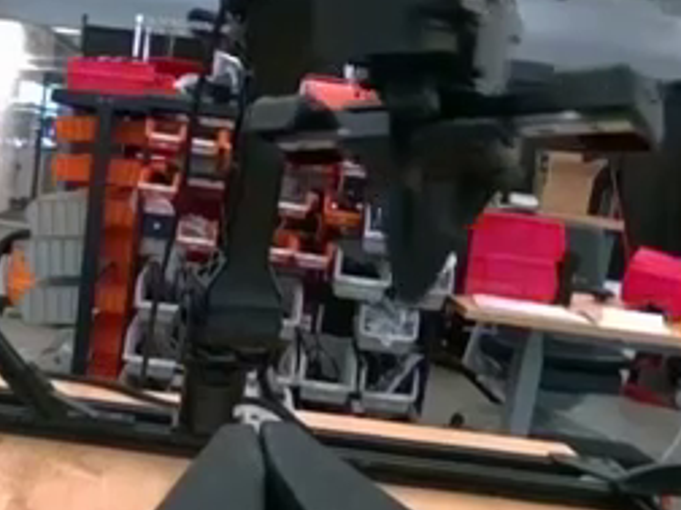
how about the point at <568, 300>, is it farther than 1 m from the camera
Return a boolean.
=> true
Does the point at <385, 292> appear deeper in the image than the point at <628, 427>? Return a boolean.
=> false
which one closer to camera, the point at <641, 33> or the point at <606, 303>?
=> point at <606, 303>
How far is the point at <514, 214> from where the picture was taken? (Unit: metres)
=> 2.42
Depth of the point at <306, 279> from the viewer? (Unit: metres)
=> 2.32
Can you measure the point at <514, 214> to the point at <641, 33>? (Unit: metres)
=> 2.77
